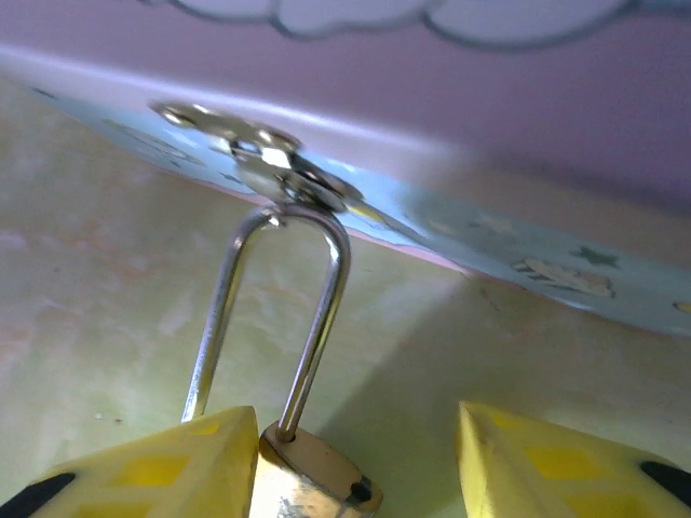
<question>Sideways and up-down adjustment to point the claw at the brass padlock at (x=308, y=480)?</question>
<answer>1.0cm to the left, 0.7cm down.</answer>
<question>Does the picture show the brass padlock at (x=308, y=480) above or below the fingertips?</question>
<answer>Below.</answer>
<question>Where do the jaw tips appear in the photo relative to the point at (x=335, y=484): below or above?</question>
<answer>Above.</answer>
